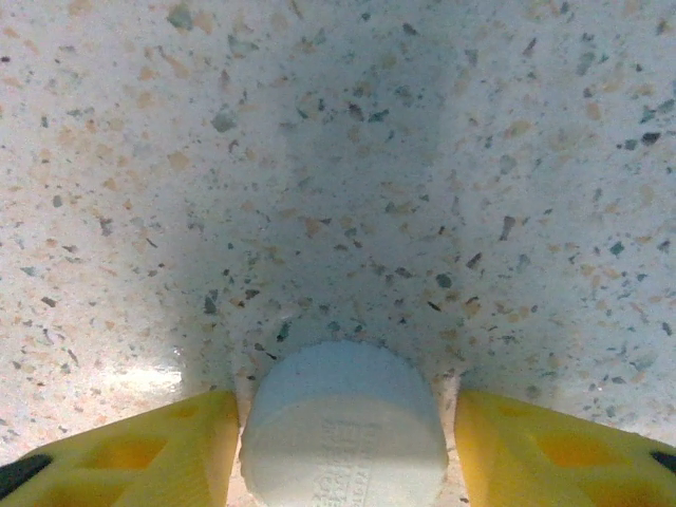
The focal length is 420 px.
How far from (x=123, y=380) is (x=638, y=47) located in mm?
119

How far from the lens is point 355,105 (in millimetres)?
71

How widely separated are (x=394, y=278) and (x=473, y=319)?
0.019 m

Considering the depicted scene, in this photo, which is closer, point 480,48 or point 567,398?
point 480,48

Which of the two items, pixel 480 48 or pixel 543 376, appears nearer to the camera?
pixel 480 48

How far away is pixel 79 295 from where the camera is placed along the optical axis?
8.6 cm

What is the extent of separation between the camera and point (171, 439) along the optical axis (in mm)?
68

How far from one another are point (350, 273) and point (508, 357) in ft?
0.128

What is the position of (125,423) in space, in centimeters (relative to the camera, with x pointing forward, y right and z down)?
(7.3, -3.8, 3.0)

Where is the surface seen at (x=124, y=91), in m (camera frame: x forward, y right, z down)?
(0.072, -0.038, -0.029)

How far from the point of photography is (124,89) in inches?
2.83

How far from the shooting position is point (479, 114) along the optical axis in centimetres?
7.1

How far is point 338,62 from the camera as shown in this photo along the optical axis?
69 millimetres

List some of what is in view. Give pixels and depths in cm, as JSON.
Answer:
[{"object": "cap", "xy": [343, 423], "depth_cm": 7.6}]

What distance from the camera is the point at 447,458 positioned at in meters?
0.079

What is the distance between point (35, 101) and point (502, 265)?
91 mm

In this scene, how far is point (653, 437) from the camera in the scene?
0.094 m
